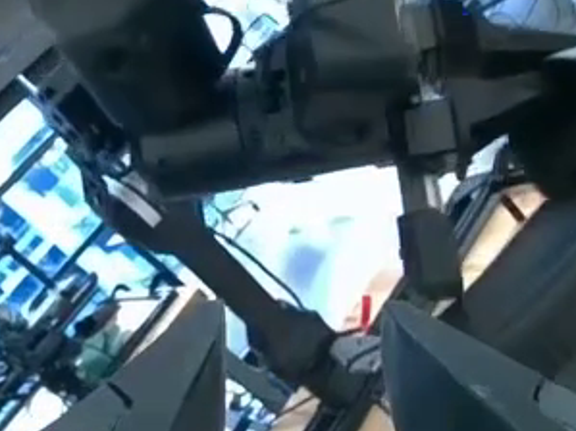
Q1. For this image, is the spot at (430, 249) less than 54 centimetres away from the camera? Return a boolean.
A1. true

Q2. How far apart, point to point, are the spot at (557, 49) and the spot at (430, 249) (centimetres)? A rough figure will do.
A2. 11

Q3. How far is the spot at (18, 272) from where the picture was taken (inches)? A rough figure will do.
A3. 156

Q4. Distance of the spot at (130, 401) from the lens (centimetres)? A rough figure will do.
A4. 7

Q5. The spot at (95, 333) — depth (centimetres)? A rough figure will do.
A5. 208

